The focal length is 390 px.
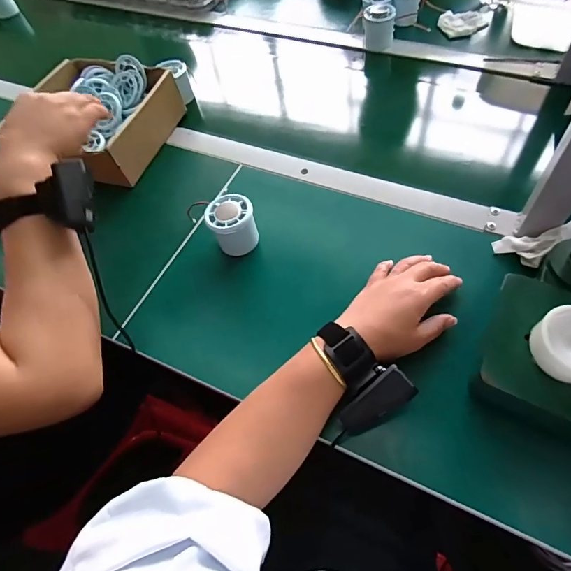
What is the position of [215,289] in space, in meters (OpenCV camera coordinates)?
(-0.085, 0.004, 0.496)

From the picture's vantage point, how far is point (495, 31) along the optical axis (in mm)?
731

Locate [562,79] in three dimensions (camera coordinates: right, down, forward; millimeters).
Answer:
(445, -332, 579)

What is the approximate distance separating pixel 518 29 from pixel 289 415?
80.3cm

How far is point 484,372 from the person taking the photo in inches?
13.48

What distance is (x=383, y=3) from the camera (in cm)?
67.3

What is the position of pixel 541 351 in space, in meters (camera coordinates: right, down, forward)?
(0.222, 0.057, 0.324)

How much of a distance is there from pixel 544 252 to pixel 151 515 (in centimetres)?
44.8

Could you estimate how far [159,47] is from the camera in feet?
5.677

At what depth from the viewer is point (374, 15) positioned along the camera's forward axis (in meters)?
0.657

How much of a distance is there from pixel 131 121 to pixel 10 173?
196mm

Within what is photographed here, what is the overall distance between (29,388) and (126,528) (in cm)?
14.4

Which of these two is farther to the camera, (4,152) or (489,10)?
(489,10)

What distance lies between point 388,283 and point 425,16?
2.077ft

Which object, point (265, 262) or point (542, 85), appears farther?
point (542, 85)

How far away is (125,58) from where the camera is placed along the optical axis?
0.635m

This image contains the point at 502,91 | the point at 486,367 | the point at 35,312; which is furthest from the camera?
the point at 502,91

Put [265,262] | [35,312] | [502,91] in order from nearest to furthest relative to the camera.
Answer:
[35,312] < [265,262] < [502,91]

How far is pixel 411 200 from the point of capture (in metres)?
0.523

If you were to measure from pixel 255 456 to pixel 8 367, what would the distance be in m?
0.221

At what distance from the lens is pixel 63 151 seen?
17.49 inches

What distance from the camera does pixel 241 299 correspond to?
1.622 feet

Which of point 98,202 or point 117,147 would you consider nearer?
point 117,147
